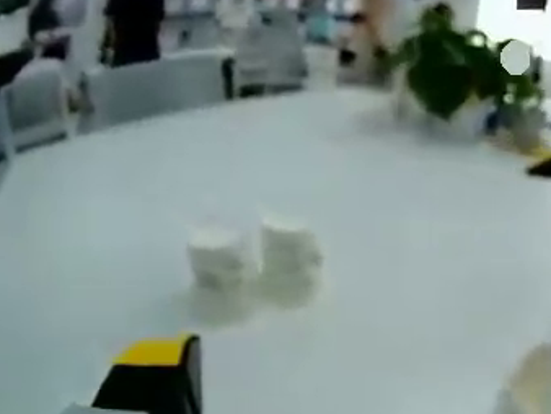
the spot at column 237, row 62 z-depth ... 268 cm
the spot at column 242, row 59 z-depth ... 264 cm
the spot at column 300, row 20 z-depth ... 477 cm
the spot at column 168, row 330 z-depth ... 33 cm
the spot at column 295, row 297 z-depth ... 35 cm
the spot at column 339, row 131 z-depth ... 84 cm
